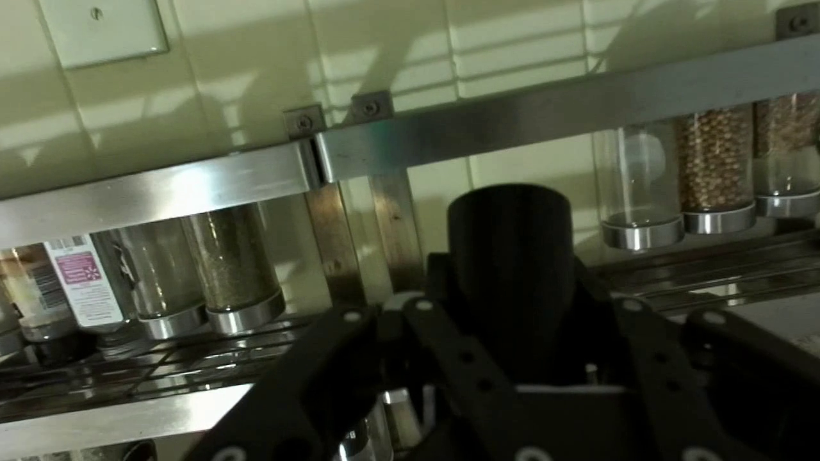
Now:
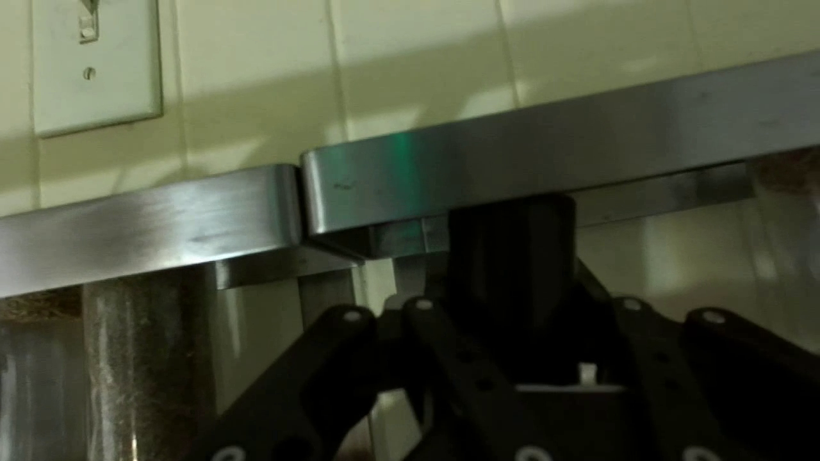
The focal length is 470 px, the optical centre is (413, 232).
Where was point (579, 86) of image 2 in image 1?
[495, 31]
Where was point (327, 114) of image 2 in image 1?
[306, 51]
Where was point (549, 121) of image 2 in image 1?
[459, 116]
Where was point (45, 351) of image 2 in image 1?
[153, 242]
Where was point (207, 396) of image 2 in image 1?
[265, 263]
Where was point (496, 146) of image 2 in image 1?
[429, 131]
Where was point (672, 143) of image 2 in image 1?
[525, 130]
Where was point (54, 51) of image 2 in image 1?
out of view
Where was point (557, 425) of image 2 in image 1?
on the gripper
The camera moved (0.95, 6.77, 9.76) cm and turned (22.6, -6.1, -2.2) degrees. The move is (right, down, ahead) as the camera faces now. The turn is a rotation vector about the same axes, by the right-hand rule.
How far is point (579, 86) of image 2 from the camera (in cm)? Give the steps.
Match in image 1: (495, 31)
Lens distortion: small
Without the rotation = (495, 31) rotated by (-22.6, 6.1, 2.2) degrees = (543, 229)
Shift in y = 229 - 86 = 143 px
Pixels from centre = 229 - 232 = -3 px
Depth = (focal length * move down - pixels from centre * move ahead) / shift = (470 * 6.77 - (-3) * 9.76) / 143 = (3181.9 - (-29.28)) / 143 = 3211.18 / 143 = 22.5 cm
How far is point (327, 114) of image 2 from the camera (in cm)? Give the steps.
Match in image 1: (306, 51)
Lens distortion: small
Without the rotation = (306, 51) rotated by (-22.6, 6.1, 2.2) degrees = (366, 243)
Shift in y = 243 - 114 = 129 px
Pixels from centre = 243 - 232 = 11 px
Depth = (focal length * move down - pixels from centre * move ahead) / shift = (470 * 6.77 - 11 * 9.76) / 129 = (3181.9 - 107.36) / 129 = 3074.54 / 129 = 23.8 cm
